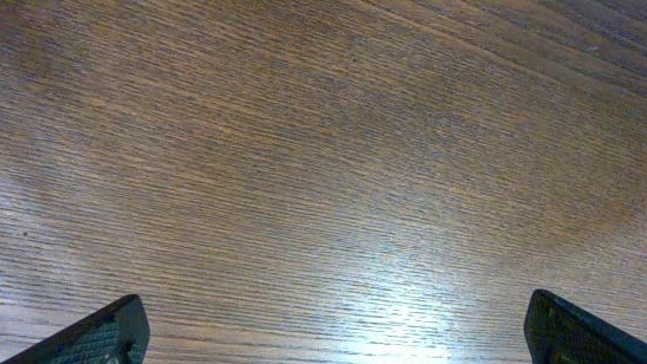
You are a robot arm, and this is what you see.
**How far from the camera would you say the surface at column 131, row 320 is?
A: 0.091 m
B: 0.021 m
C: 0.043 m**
A

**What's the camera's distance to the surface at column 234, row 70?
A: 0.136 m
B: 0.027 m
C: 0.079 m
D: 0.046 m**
A

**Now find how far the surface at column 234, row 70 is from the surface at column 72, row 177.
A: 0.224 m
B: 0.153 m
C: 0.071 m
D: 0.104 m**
C

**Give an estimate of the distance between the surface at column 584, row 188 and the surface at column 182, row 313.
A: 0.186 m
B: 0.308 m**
A

